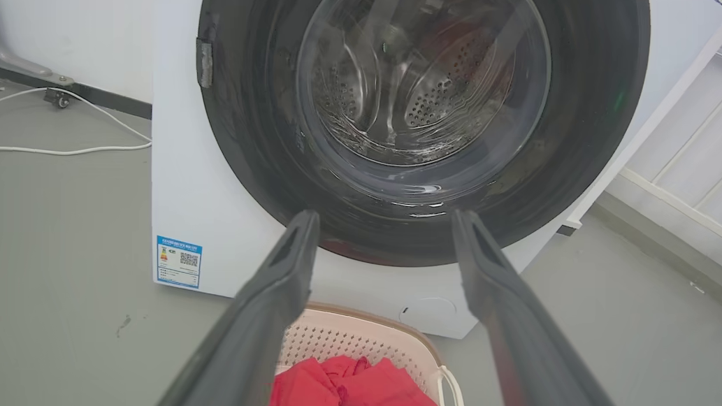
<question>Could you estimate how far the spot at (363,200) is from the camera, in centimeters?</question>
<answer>48.4 centimeters</answer>
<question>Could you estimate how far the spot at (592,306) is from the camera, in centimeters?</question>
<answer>98.8 centimeters</answer>
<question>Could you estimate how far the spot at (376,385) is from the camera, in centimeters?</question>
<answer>49.4 centimeters</answer>
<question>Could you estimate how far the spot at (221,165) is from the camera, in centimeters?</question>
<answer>47.3 centimeters</answer>
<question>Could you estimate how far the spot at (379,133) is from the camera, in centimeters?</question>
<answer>49.2 centimeters</answer>
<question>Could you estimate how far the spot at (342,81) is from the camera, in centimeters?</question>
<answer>44.6 centimeters</answer>
